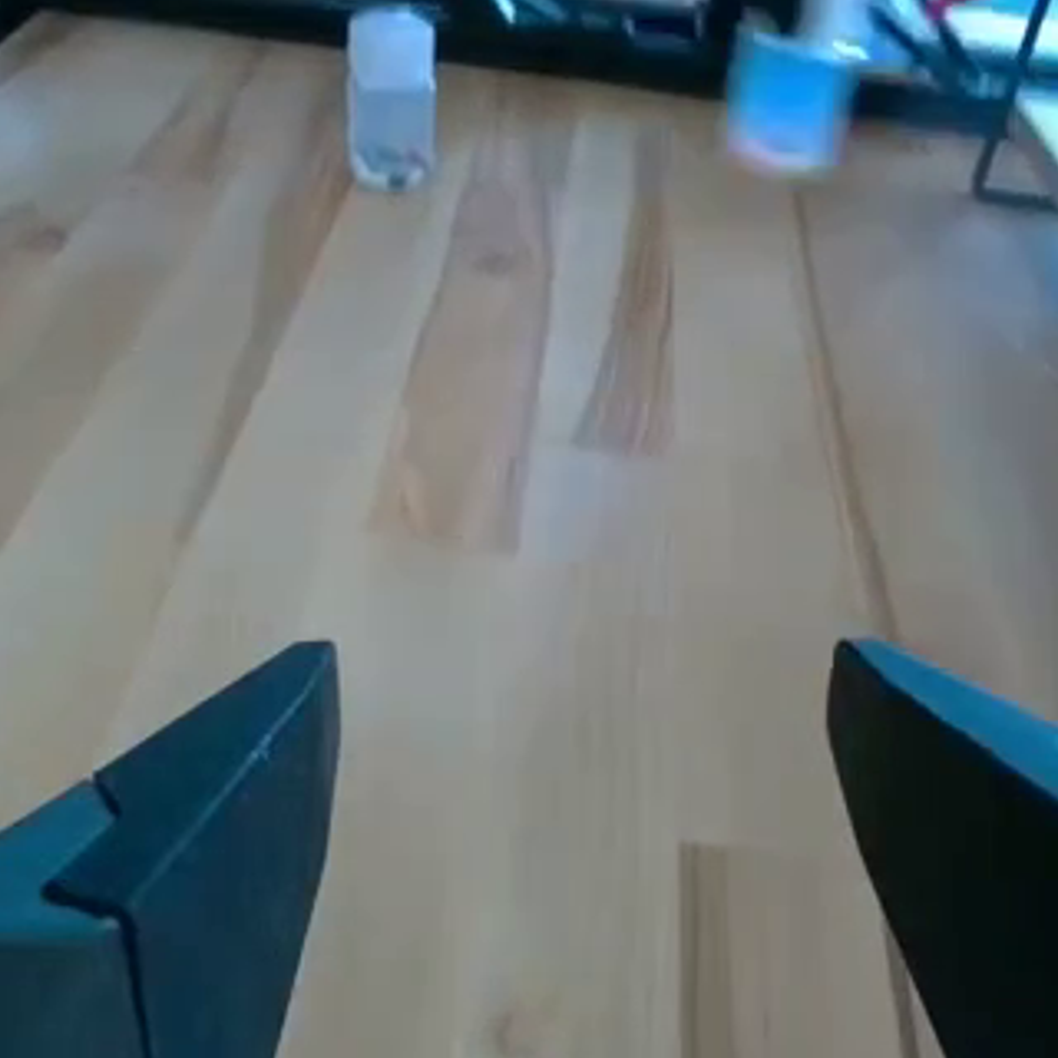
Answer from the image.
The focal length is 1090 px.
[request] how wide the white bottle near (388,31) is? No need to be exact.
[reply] 0.03 meters
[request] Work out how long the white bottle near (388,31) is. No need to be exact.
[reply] 0.07 meters
